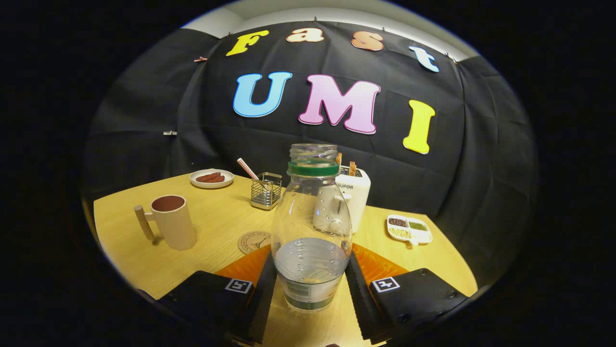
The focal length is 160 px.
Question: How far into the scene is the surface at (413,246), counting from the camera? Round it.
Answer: 32 cm

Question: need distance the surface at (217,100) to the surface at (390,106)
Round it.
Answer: 97 cm

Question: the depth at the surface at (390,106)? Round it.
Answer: 60 cm

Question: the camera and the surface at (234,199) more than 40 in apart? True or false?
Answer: False

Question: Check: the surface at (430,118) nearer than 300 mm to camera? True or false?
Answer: False

